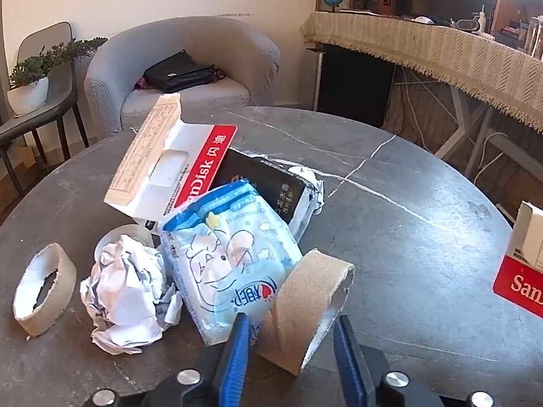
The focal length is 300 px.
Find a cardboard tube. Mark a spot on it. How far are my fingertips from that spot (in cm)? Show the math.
Where the fingertips would meet: at (290, 325), depth ≈ 13.1 cm
Cardboard tube: at (308, 309), depth ≈ 11.5 cm
Ahead = object depth - fingertip depth = 11.5 - 13.1 = -1.6 cm
Right of the fingertips ≈ 0.7 cm
Down from the fingertips ≈ -1.0 cm
Distance = √(ahead² + right² + down²) = √((-1.6)² + 0.7² + (-1.0)²) = 2.0 cm
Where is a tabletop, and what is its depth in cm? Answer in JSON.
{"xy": [414, 266], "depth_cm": 18.1}
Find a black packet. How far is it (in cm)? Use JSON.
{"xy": [270, 190], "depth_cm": 15.5}
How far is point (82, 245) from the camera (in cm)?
17.7
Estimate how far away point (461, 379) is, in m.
0.12
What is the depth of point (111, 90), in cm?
75.0
